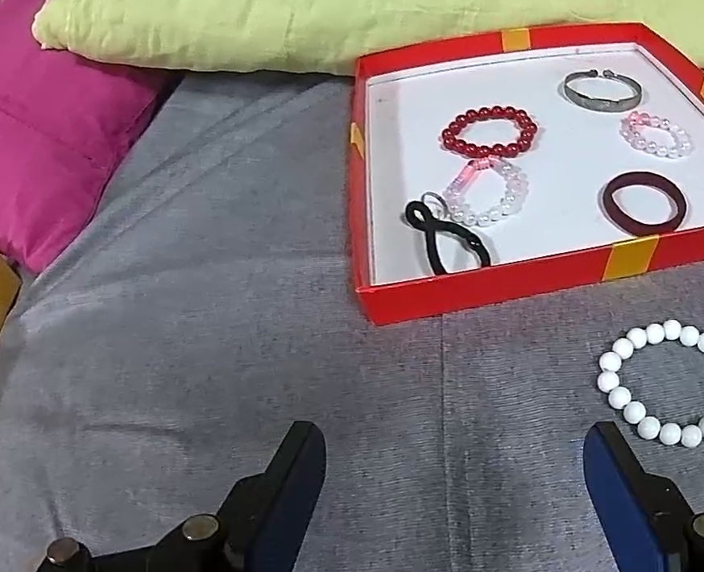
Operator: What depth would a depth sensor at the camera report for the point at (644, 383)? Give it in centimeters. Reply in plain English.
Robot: The image puts the point at (644, 383) at a depth of 18.4cm.
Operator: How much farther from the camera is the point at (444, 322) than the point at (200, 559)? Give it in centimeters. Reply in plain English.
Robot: The distance from the camera to the point at (444, 322) minus the distance to the point at (200, 559) comes out to 17.0cm.
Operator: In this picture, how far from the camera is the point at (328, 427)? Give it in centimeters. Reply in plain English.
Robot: In this image, the depth of the point at (328, 427) is roughly 21.7cm.
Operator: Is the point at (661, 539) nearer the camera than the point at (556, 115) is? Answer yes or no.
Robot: Yes
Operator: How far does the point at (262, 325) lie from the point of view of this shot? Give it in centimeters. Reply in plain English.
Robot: Along the camera's viewing axis, the point at (262, 325) is 26.7cm out.
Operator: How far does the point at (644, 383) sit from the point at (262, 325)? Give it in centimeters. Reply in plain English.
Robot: The 3D distance between the point at (262, 325) and the point at (644, 383) comes to 19.4cm.
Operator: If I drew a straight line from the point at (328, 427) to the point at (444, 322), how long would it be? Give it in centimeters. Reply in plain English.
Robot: Straight-line distance, the point at (328, 427) to the point at (444, 322): 7.6cm.
